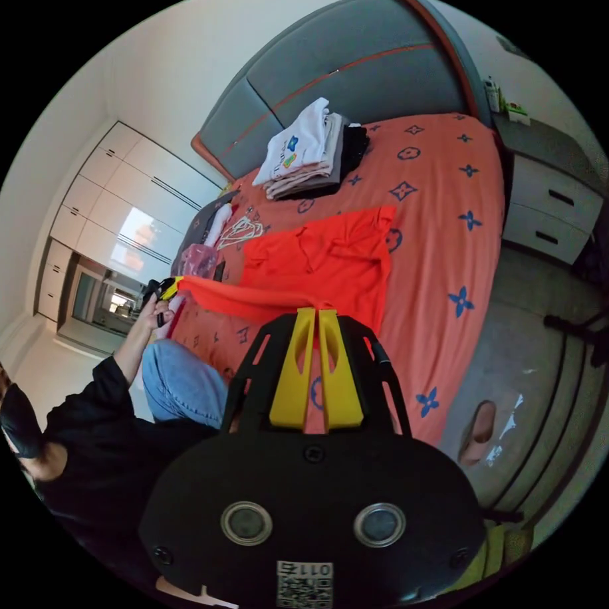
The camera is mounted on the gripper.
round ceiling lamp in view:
false
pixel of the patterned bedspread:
column 447, row 202
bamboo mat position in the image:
not found
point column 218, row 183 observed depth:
2.163 metres
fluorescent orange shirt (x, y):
column 321, row 268
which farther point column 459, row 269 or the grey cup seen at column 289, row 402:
not visible
